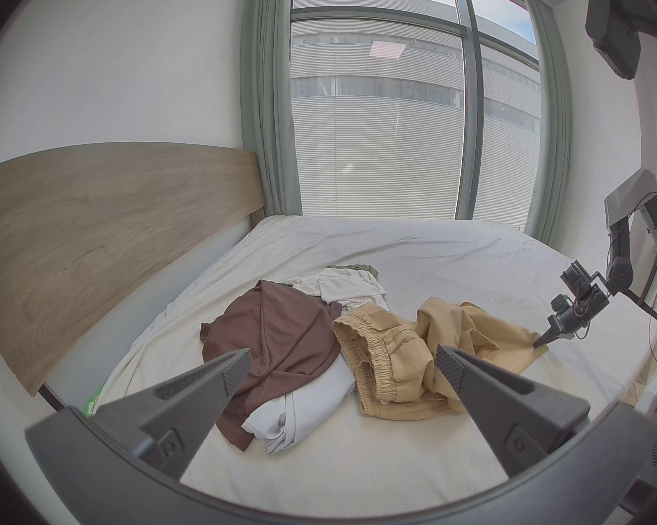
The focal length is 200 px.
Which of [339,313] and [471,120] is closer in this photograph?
[339,313]

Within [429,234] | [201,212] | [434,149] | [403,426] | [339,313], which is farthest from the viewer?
[434,149]

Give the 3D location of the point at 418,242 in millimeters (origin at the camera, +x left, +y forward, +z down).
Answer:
(-443, 915, -96)

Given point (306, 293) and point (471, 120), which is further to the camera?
point (471, 120)

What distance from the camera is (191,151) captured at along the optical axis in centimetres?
62.8

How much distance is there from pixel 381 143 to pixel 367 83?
464mm

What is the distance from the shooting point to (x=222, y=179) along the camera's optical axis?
0.860 metres

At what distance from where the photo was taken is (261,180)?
130.9 centimetres

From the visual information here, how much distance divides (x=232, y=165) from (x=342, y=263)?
80.1cm

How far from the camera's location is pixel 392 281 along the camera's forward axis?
2.062ft

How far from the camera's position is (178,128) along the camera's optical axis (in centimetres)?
58.0

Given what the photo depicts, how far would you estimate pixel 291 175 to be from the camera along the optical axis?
50.33 inches

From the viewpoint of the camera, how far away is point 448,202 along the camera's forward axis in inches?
56.58

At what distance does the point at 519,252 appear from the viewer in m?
0.779

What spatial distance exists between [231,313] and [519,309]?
787mm

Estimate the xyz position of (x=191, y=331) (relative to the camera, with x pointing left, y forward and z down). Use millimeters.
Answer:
(345, 431, 174)

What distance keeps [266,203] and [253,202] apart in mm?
182

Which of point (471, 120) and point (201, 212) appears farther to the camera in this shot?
point (471, 120)

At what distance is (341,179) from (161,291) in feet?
4.255

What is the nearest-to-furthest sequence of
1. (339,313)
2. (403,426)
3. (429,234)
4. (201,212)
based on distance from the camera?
(403,426), (339,313), (201,212), (429,234)

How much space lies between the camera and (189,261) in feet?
2.257

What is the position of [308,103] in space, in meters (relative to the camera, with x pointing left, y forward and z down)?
(0.157, 1.175, -1.136)

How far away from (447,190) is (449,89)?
83.1 centimetres
